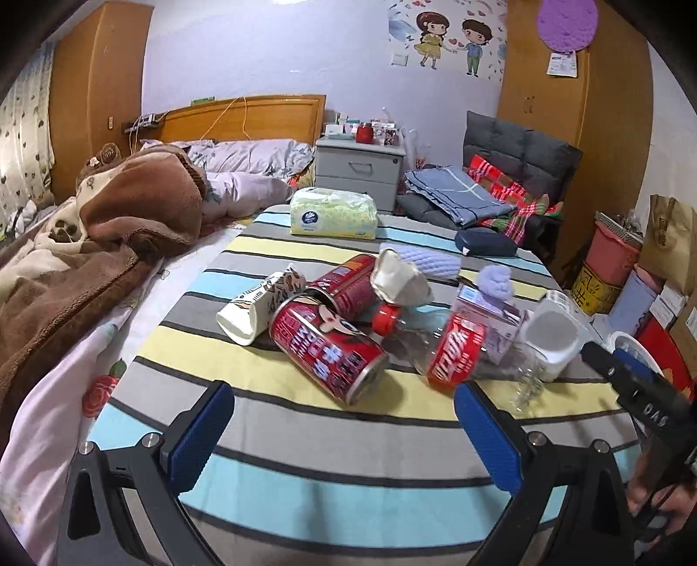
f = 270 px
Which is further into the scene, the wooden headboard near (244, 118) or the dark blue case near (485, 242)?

wooden headboard

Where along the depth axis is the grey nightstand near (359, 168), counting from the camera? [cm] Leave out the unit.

106.5

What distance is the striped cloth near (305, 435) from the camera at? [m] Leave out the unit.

0.169

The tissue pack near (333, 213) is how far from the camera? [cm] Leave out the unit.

38.0

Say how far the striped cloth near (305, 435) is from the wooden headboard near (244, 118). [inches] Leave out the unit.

65.3

